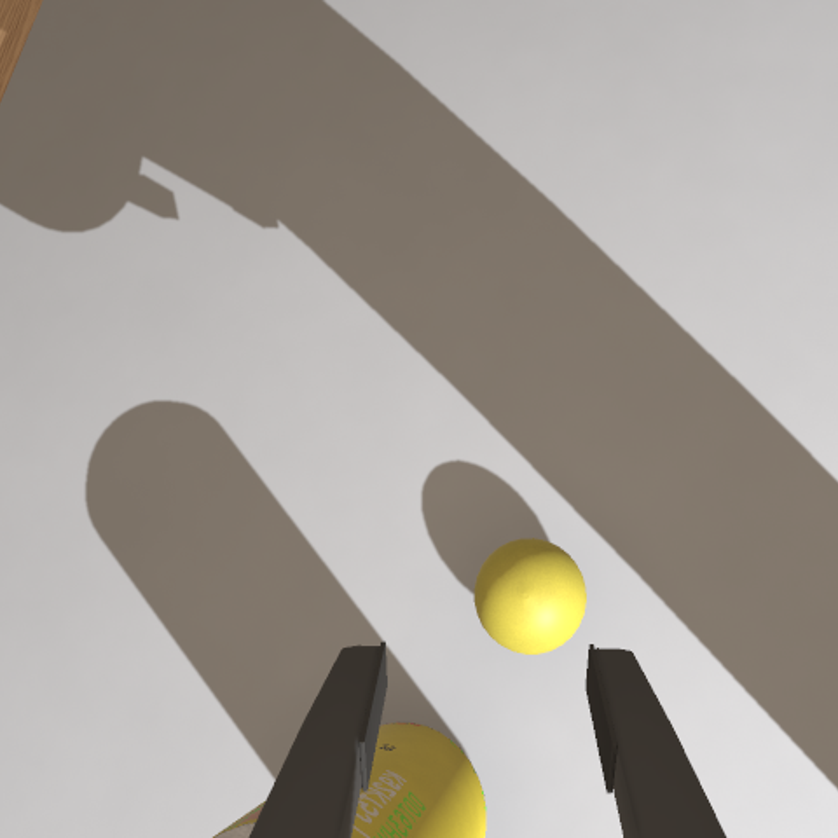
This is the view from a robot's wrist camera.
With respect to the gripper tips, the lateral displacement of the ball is sixteen millimetres to the right.
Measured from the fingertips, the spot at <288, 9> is three hundred eighty-nine millimetres away.
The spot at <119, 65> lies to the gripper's left.
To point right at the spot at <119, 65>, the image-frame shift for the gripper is up.
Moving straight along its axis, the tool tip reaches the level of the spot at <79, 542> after one hundred seventy-three millimetres.
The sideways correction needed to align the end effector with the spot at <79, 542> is one hundred eighty-nine millimetres to the left.
